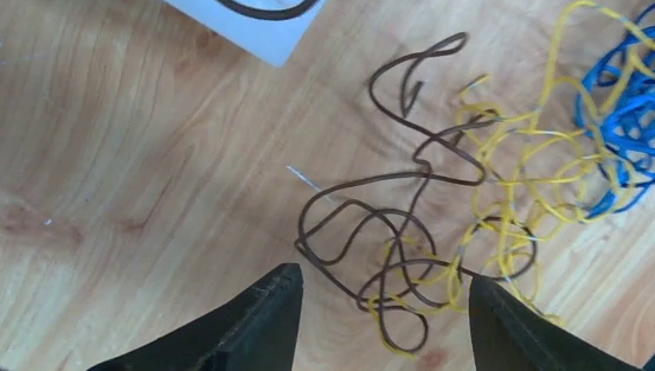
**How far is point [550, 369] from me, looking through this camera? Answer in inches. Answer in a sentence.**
In this image, the depth of point [550, 369] is roughly 2.9 inches.

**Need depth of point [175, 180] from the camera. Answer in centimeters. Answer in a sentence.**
The z-distance from the camera to point [175, 180] is 19.1 centimeters.

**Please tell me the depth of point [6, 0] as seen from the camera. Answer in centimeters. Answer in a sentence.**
The z-distance from the camera to point [6, 0] is 16.8 centimeters.

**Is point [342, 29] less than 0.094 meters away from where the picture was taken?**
No

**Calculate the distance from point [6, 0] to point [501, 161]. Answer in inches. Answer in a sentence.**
The direct distance between point [6, 0] and point [501, 161] works out to 7.0 inches.

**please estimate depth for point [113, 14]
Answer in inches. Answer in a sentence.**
The distance between the lens and point [113, 14] is 6.8 inches.

